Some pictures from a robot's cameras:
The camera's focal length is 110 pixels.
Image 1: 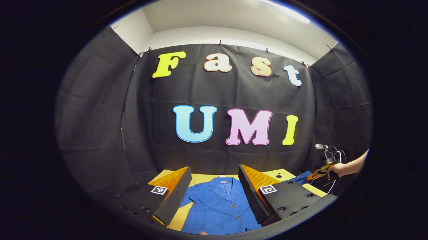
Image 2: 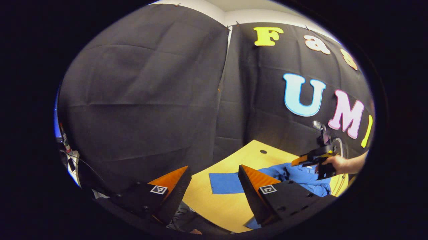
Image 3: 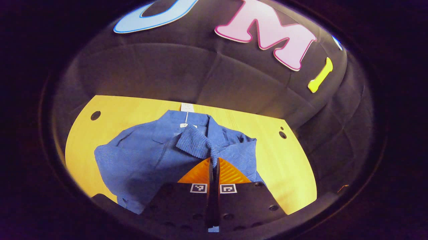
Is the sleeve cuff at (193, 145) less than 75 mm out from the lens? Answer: No.
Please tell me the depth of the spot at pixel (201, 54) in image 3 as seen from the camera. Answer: About 260 mm.
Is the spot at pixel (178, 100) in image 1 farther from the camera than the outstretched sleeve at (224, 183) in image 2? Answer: Yes.
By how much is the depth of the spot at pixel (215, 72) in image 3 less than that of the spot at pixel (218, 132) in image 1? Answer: 461 mm.
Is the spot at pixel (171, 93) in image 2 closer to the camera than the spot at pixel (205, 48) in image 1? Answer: Yes.
